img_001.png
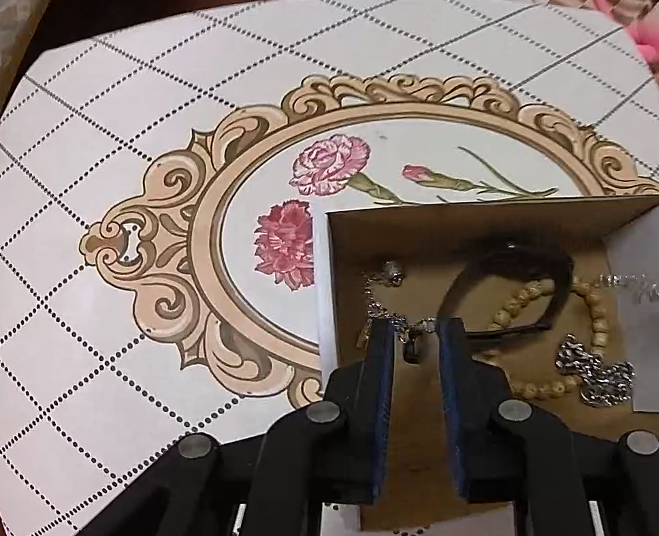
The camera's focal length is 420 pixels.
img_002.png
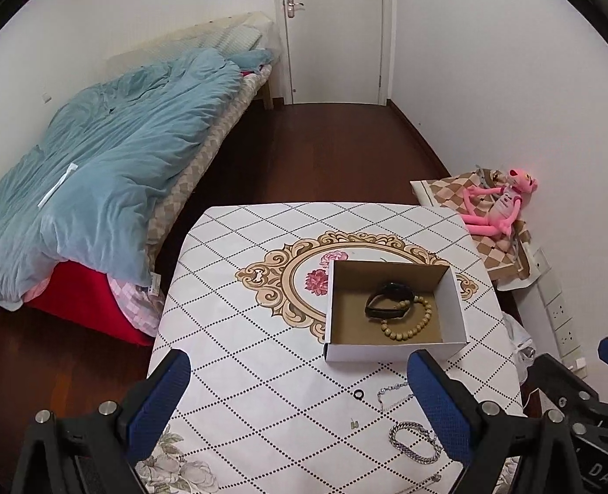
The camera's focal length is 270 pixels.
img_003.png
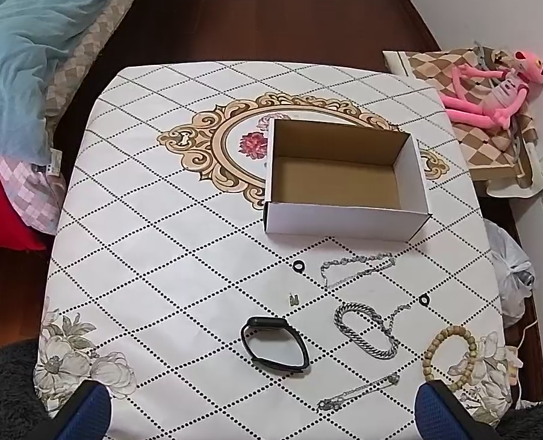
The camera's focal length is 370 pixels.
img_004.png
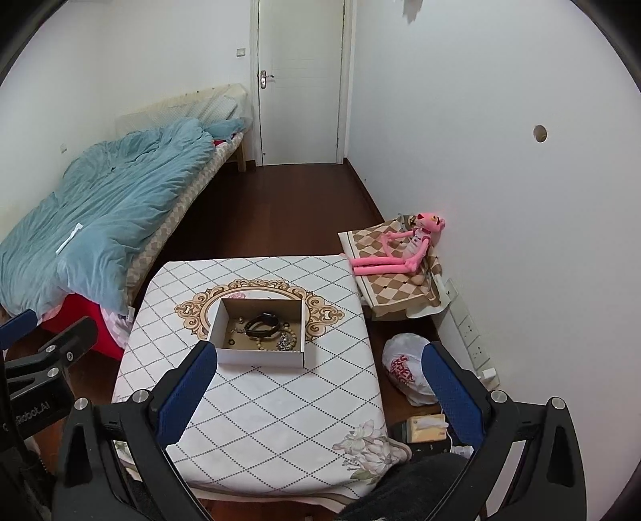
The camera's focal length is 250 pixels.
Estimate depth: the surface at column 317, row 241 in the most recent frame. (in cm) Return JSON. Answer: {"result_cm": 148.9}
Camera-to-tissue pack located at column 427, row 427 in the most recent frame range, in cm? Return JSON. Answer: {"result_cm": 63.3}
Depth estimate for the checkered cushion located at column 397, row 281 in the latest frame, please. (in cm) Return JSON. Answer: {"result_cm": 93.8}
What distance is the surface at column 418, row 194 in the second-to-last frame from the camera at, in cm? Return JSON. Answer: {"result_cm": 40.1}
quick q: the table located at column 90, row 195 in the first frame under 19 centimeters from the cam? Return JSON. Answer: {"result": false}
